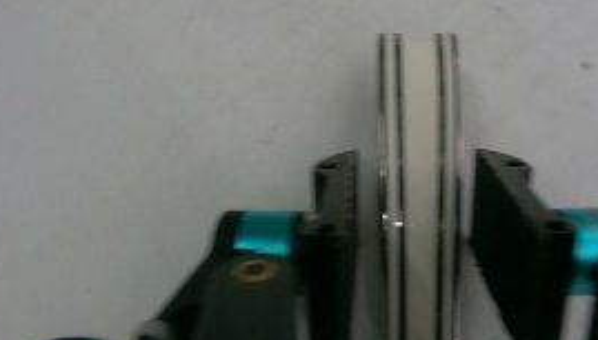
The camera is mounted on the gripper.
How much distance lies between the thin white striped strip at (419,196) and the point at (7,156), point to point? I need it in m. Number only.
0.106

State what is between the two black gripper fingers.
A narrow white and black object

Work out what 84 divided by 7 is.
84 divided by 7 is 12.

How far are the point at (419,207) and the point at (532,96) from each other? I need it in m. Number only.
0.055

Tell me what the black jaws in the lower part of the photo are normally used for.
They are used for gripping and holding objects.

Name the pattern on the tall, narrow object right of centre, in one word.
Stripes

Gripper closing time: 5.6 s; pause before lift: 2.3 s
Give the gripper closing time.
5.6 seconds

